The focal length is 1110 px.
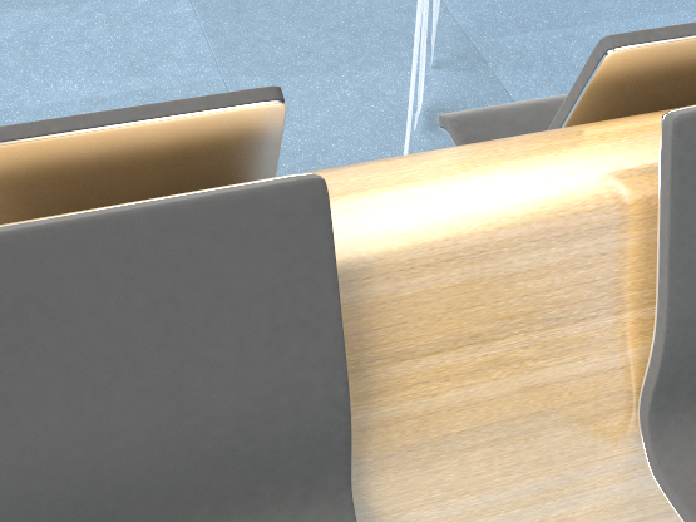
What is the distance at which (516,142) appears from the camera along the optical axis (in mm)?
1590

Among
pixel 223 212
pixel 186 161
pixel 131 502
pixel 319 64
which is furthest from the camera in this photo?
pixel 319 64

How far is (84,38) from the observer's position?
321 centimetres

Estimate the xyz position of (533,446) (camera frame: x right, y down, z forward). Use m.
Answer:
(0.28, 0.28, 1.67)

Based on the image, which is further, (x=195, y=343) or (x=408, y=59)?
(x=408, y=59)

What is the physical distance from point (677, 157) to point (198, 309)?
26.2 inches

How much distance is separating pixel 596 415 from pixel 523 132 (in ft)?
2.48

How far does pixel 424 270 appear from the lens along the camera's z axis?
1.50 m

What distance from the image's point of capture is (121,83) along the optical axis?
305 centimetres

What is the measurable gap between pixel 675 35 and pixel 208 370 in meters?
0.83

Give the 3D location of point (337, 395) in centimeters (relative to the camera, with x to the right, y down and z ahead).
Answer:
(-1, 18, 145)

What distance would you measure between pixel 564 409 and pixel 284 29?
192 centimetres

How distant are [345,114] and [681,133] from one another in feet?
5.20

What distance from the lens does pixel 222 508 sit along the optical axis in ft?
4.91

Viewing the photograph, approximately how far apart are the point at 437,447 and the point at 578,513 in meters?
0.30

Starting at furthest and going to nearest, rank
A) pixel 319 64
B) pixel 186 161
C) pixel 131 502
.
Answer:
pixel 319 64
pixel 186 161
pixel 131 502

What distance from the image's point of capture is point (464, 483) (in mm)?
1658

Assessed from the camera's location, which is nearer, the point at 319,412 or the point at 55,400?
the point at 55,400

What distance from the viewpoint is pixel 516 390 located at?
5.32ft

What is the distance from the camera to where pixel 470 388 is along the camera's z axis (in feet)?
5.24

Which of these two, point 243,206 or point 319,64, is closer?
point 243,206

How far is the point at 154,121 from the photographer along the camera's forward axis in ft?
4.70

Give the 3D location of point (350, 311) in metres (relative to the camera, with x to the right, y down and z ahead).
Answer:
(0.00, 0.07, 1.49)
